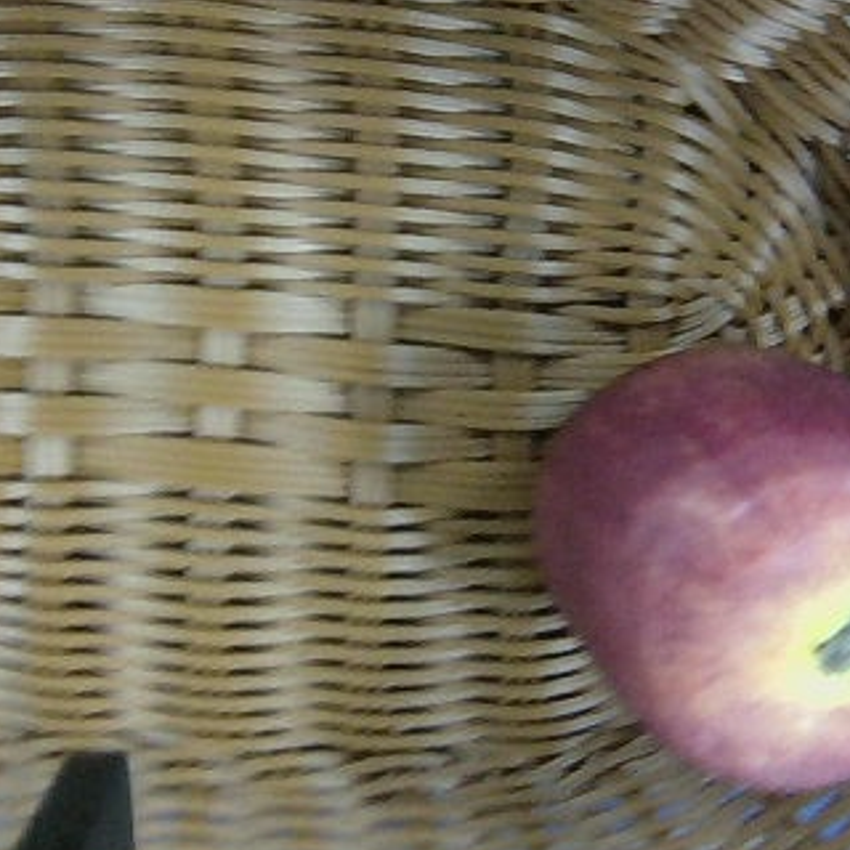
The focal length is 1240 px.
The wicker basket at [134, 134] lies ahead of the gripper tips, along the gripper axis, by four inches.
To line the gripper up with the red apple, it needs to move two inches right.
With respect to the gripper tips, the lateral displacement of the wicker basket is three inches left.
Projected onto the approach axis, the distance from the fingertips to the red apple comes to two inches.
